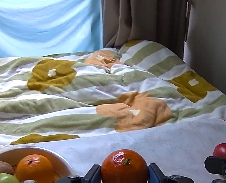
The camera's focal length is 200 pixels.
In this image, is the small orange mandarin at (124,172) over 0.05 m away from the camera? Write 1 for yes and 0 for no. 1
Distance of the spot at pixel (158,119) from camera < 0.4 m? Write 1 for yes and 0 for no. 0
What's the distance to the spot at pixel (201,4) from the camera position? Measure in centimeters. About 120 cm
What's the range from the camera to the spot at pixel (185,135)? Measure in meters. About 0.40 m
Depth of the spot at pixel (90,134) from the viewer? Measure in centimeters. About 66 cm
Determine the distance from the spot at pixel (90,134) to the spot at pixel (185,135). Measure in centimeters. About 35 cm
